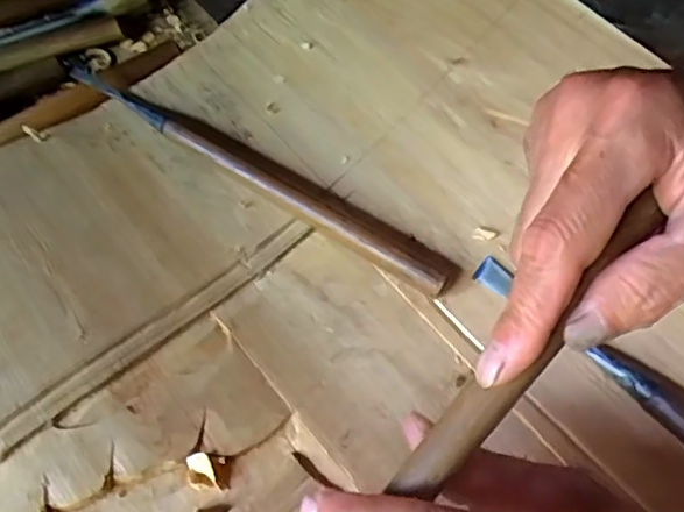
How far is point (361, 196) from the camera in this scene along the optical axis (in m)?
0.350

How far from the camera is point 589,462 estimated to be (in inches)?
11.39

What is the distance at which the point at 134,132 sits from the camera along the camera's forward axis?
365 mm

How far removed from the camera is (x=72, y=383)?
27.9cm

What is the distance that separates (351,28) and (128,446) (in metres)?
0.258

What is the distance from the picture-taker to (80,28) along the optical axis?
0.442 meters

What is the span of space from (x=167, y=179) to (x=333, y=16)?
13.9cm

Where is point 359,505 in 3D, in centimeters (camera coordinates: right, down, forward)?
(0.6, 8.0, 21.4)

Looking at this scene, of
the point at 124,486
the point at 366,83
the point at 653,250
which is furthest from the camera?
the point at 366,83

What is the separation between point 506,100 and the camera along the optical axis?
0.355 meters

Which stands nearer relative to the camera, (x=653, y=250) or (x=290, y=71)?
(x=653, y=250)

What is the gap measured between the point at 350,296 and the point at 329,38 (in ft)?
0.526

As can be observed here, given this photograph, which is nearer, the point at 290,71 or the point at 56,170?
the point at 56,170

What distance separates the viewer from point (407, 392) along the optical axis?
303mm

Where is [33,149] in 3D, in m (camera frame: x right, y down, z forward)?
(-0.163, -0.056, 0.350)

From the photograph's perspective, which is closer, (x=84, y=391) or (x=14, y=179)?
(x=84, y=391)

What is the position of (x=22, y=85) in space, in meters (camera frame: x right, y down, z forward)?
(-0.205, -0.109, 0.426)

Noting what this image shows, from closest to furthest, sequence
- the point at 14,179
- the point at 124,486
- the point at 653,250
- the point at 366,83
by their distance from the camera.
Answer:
the point at 653,250 → the point at 124,486 → the point at 14,179 → the point at 366,83

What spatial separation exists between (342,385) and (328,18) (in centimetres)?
22.0

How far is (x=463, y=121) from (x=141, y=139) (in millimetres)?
176

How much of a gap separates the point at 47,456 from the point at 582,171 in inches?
8.86

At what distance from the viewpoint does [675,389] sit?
288 millimetres

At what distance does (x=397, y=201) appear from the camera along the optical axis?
0.346 meters
